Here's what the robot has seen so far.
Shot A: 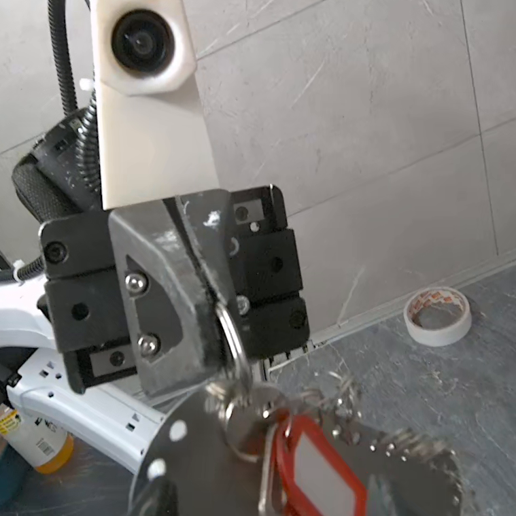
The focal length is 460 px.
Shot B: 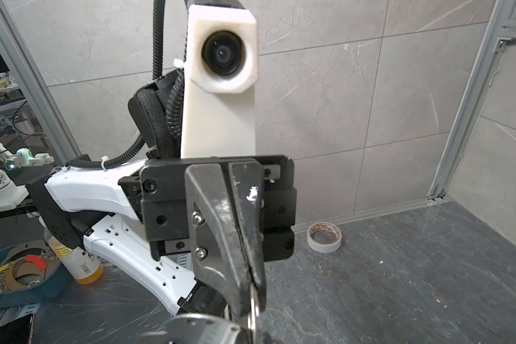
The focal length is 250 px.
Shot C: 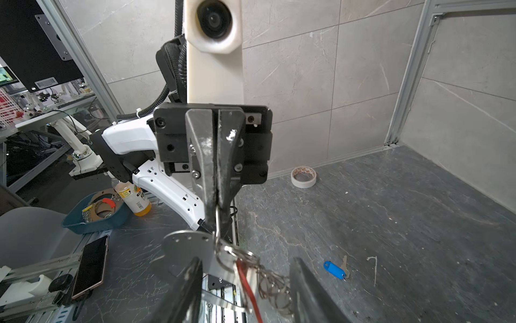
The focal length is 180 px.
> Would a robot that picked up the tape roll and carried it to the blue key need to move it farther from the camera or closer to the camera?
closer
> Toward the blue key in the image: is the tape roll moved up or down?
down
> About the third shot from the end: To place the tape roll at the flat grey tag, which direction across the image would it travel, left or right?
left
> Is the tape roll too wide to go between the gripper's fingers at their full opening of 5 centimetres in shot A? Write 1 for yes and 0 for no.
1
